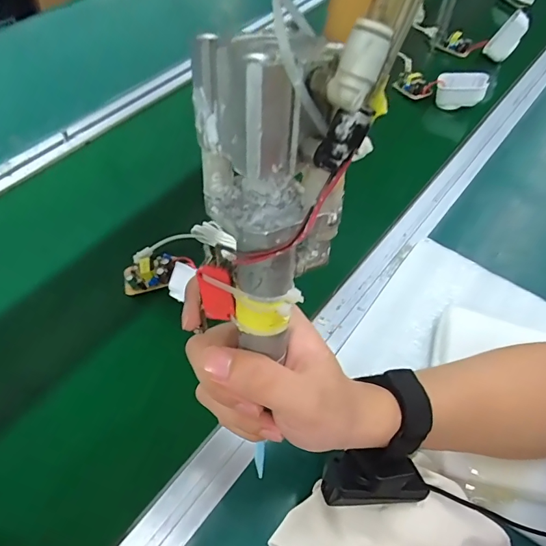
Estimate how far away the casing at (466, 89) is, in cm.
65.4
